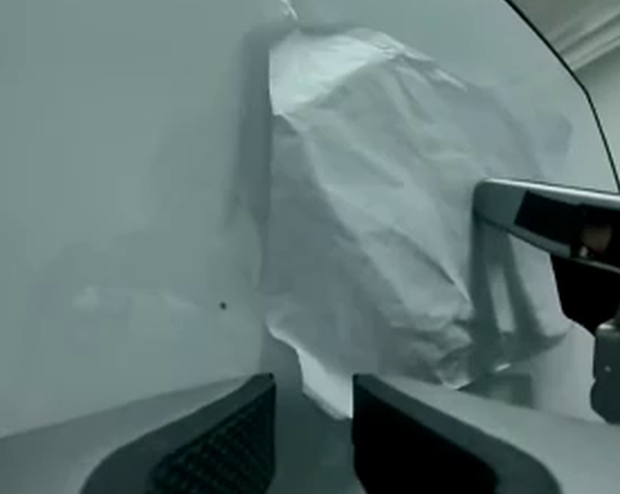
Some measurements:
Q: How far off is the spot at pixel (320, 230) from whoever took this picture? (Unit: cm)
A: 12.9 cm
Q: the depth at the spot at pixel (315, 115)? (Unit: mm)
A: 139 mm
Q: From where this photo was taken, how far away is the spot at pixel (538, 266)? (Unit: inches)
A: 8.8 in
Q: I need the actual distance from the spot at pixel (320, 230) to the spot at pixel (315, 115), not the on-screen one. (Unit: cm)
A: 5.1 cm
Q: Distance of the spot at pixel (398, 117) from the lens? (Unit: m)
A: 0.173 m
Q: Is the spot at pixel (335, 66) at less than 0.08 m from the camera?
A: no
